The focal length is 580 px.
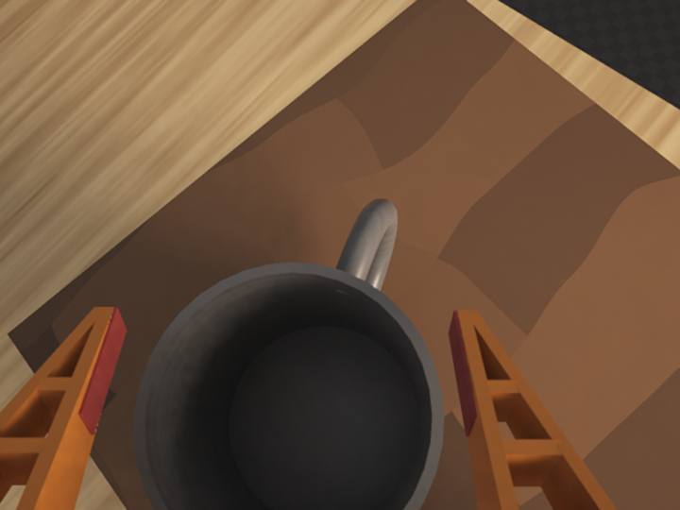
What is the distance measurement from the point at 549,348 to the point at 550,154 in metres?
0.087

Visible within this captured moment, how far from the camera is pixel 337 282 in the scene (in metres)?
0.162

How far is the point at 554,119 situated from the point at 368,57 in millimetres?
93

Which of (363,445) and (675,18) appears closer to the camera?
(363,445)

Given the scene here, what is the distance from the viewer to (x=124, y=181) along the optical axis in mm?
272

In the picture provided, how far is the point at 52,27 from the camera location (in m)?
0.304

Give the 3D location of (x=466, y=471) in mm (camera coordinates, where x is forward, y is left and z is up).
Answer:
(221, -48, -83)

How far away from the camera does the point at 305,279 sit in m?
0.166

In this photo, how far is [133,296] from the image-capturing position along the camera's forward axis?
25.4cm

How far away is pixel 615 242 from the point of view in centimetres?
24.3

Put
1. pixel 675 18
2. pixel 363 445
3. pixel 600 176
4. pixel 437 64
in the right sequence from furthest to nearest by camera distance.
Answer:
pixel 675 18
pixel 437 64
pixel 600 176
pixel 363 445

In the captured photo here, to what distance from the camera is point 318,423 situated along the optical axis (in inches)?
8.95

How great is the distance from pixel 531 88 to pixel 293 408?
0.180 meters

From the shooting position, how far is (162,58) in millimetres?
292

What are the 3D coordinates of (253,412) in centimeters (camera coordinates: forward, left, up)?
(23.1, 3.5, -6.3)

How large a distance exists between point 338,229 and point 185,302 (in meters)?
0.074

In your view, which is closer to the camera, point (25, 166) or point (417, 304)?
point (417, 304)

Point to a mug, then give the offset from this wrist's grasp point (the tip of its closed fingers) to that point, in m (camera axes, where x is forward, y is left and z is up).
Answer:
(294, 390), offset (0.088, 0.005, -0.038)
